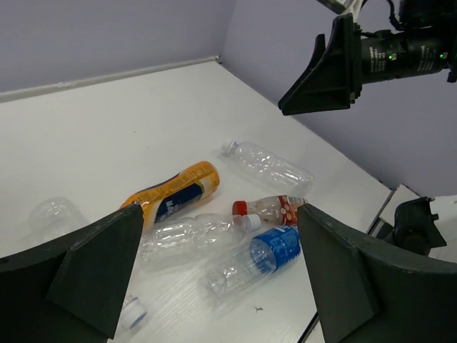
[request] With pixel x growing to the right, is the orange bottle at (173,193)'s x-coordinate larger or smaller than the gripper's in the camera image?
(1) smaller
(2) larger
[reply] 1
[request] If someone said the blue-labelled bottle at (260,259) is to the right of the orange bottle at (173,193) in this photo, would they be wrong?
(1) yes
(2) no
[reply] 2
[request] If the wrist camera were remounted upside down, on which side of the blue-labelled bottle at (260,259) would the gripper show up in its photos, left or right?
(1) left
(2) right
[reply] 2
